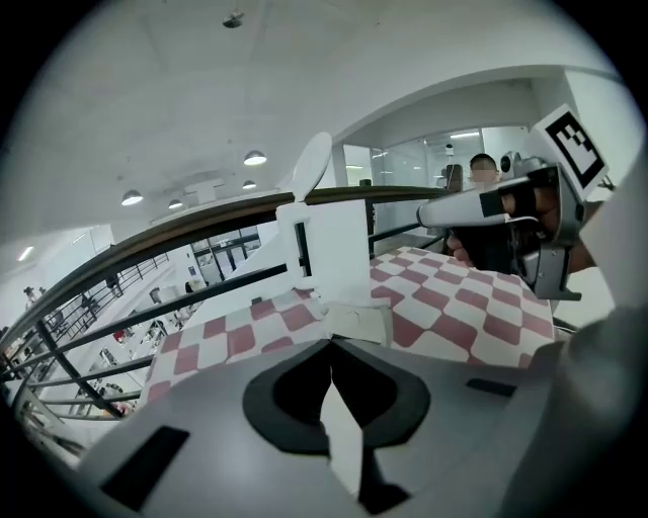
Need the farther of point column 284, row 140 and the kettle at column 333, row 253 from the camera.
point column 284, row 140

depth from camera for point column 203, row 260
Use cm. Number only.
510.3

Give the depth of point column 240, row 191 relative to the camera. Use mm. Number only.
4989

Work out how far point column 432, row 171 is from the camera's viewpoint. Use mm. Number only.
2908

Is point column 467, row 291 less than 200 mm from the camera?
no

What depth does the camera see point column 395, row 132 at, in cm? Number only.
236.1

